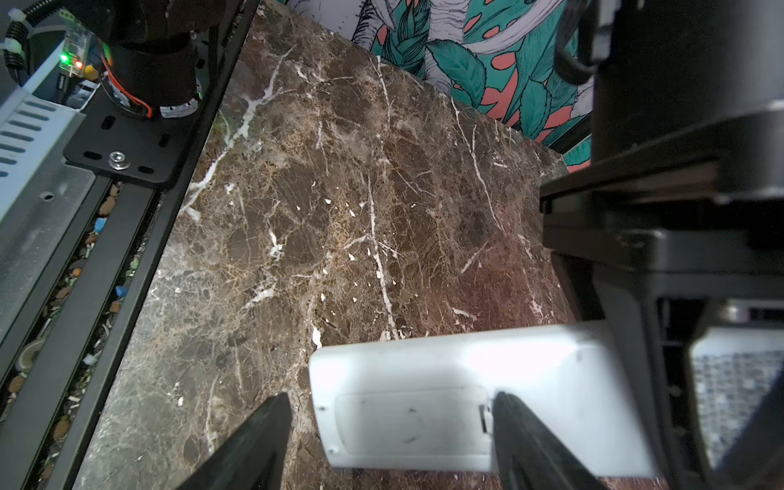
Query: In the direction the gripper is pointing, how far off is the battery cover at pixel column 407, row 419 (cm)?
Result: 0.5cm
